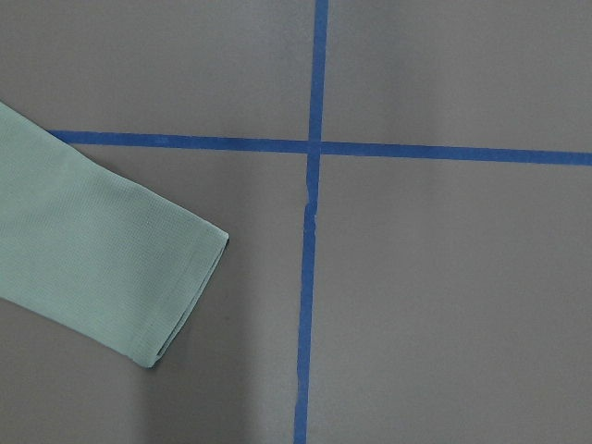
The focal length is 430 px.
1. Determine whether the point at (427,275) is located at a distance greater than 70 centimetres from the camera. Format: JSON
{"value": false}
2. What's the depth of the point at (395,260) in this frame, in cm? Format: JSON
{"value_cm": 33.5}
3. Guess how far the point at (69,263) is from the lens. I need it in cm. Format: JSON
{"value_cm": 33.8}
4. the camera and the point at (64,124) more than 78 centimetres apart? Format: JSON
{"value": false}
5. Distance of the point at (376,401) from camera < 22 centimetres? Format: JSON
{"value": false}
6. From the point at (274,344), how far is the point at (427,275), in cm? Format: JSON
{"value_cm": 13.2}
